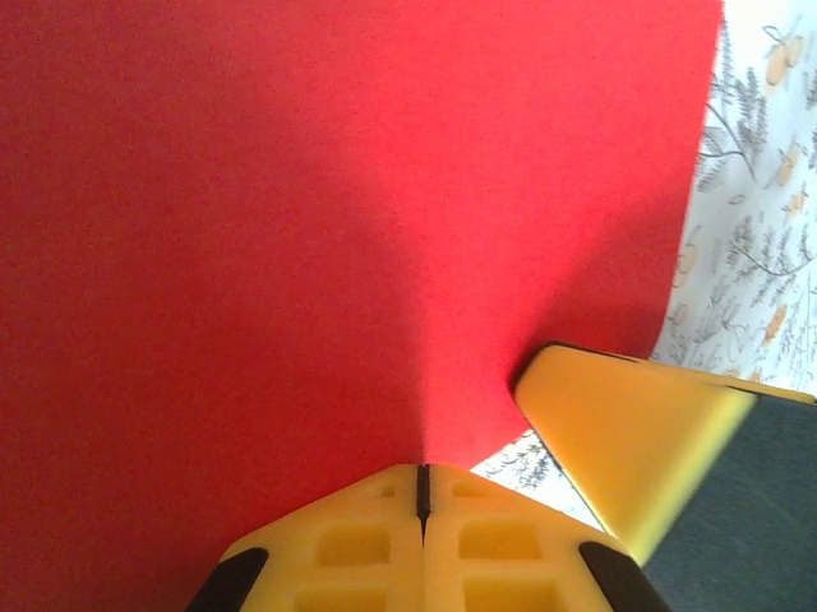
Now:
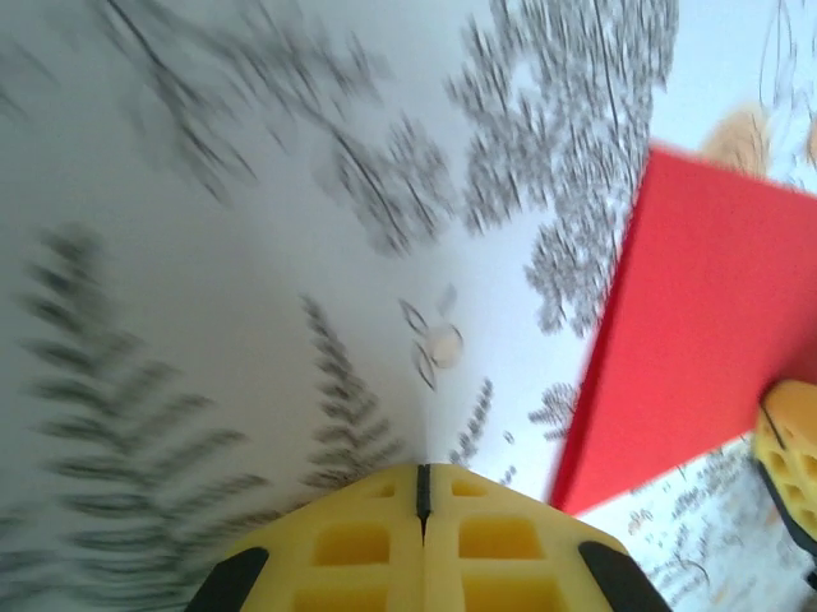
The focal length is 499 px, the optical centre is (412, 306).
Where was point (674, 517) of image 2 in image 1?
hidden
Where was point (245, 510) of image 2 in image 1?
moved
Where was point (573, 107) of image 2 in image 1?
out of view
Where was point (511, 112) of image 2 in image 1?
out of view
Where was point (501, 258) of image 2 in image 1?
out of view
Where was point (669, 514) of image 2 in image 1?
hidden
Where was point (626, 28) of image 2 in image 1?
out of view
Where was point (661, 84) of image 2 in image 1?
out of view
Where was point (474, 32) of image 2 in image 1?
out of view
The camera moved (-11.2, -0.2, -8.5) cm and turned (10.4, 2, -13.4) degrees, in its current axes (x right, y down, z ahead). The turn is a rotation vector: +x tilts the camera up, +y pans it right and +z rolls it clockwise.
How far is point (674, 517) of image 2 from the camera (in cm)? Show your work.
In image 1: hidden, so can't triangulate
Depth ≈ 19.1 cm
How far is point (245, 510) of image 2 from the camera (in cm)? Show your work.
In image 1: it moved, so can't triangulate
Depth ≈ 7.5 cm
